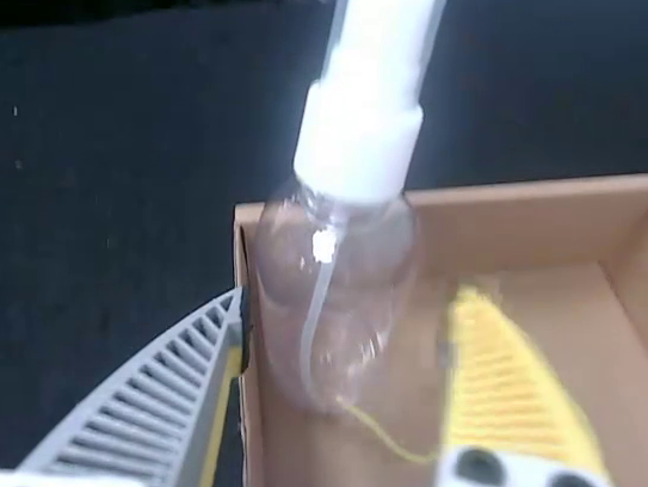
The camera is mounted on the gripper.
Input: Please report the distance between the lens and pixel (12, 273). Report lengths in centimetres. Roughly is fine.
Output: 24 centimetres
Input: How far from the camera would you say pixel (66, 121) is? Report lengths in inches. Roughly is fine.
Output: 11 inches
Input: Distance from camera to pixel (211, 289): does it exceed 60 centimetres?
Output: no
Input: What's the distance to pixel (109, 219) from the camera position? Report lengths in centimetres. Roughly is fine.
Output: 25 centimetres
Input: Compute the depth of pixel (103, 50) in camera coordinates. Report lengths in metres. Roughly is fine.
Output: 0.32 metres
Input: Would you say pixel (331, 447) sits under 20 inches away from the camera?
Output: yes
